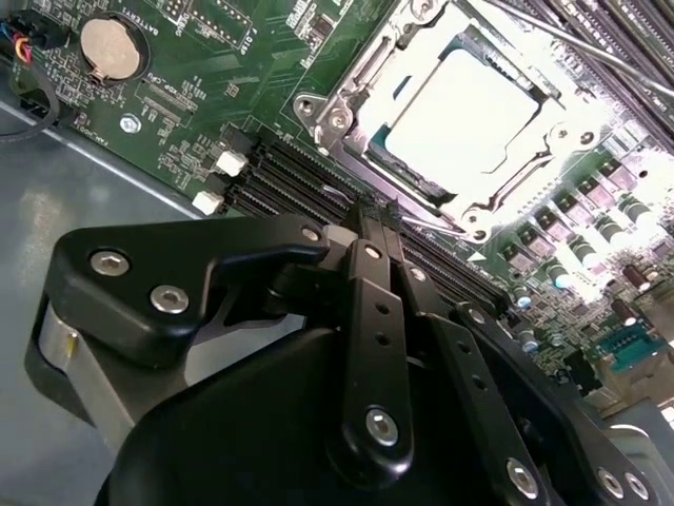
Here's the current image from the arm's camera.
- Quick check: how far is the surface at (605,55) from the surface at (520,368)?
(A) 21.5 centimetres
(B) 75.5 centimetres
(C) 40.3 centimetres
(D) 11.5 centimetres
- (D)
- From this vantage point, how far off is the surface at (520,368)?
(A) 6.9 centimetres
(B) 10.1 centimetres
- (B)
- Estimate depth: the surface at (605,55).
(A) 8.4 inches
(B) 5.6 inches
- (B)
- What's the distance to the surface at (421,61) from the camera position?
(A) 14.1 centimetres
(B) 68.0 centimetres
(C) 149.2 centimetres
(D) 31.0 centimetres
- (A)
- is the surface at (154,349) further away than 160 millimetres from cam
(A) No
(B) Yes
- (A)
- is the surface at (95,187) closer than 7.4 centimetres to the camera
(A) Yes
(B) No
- (B)
